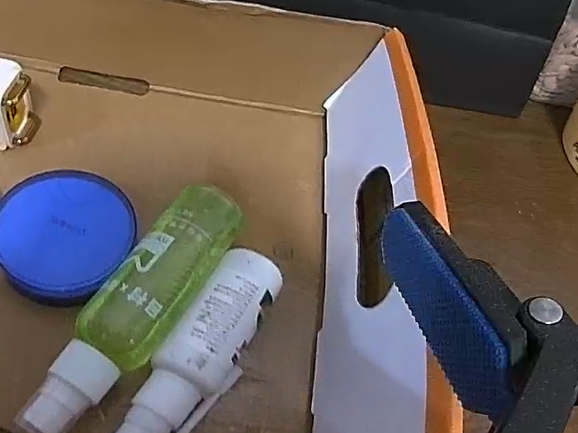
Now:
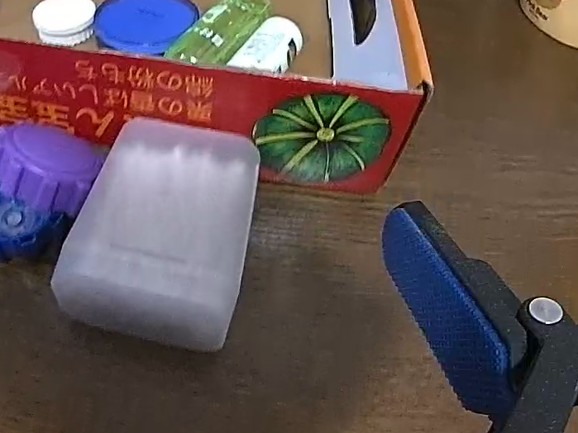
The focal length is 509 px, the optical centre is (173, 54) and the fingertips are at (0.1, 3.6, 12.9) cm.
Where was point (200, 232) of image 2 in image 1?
out of view
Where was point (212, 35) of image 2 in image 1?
[147, 300]
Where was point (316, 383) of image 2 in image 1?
out of view
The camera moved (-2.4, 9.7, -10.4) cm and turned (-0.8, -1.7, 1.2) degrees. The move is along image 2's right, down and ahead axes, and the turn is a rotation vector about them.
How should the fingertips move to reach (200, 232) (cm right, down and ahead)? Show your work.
Same point in image 1: out of view, so can't triangulate
Estimated depth ≈ 16.9 cm
Right of the camera ≈ 1.0 cm
Down from the camera ≈ 6.2 cm
From the fingertips = (right, down, depth) − fingertips = (1.0, 6.2, 16.9) − (0.1, 3.6, 12.9) = (0.9, 2.6, 4.0) cm
Between the fingers? no
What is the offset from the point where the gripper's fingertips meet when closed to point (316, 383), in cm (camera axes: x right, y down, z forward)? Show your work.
Same point in image 1: out of view, so can't triangulate
Estimated depth ≈ 15.6 cm
Right of the camera ≈ 5.4 cm
Down from the camera ≈ 12.3 cm
From the fingertips = (right, down, depth) − fingertips = (5.4, 12.3, 15.6) − (0.1, 3.6, 12.9) = (5.3, 8.7, 2.7) cm
Between the fingers? no
